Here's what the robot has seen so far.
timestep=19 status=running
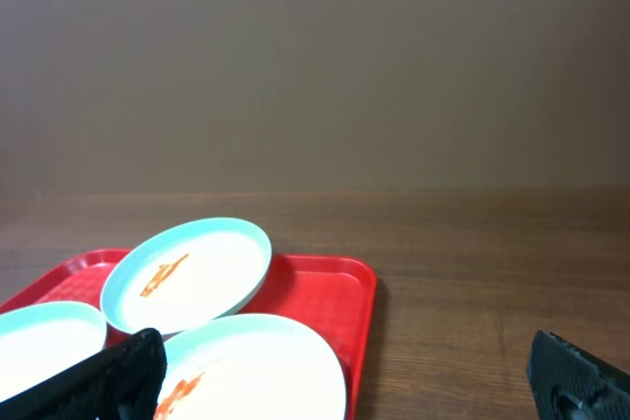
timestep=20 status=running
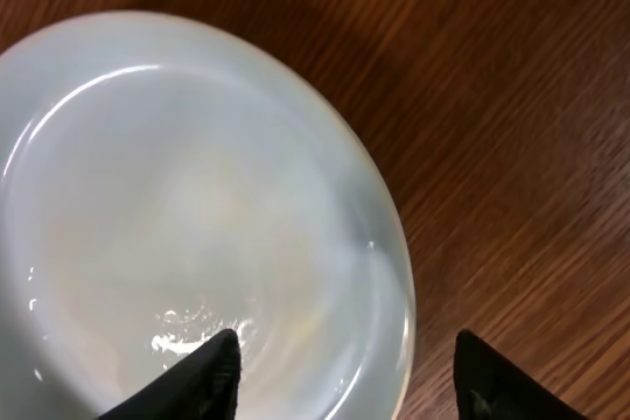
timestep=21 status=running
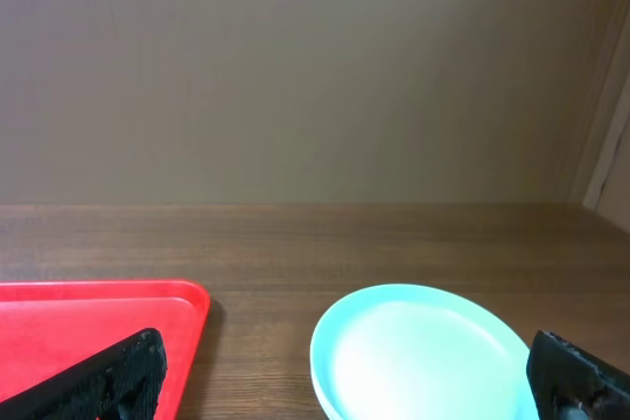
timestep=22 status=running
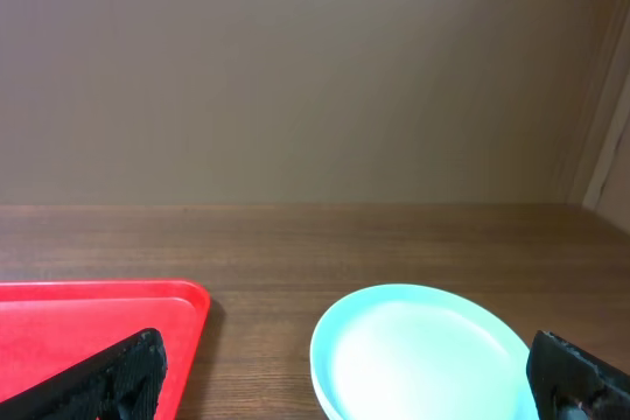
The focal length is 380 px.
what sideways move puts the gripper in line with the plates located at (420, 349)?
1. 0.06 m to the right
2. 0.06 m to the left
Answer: 1. 0.06 m to the right
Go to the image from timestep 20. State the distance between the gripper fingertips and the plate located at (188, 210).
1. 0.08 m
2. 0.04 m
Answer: 1. 0.08 m
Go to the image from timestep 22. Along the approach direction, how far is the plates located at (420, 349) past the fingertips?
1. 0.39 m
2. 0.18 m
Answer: 2. 0.18 m
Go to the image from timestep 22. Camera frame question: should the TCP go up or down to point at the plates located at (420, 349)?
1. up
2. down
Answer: 2. down
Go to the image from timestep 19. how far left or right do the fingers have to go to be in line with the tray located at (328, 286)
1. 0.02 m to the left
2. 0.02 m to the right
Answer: 1. 0.02 m to the left
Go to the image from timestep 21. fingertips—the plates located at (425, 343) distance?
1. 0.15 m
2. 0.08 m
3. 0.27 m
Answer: 3. 0.27 m
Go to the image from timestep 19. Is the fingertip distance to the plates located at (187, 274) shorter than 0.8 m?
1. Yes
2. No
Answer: 1. Yes
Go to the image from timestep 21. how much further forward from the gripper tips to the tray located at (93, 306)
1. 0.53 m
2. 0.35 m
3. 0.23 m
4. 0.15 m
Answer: 3. 0.23 m
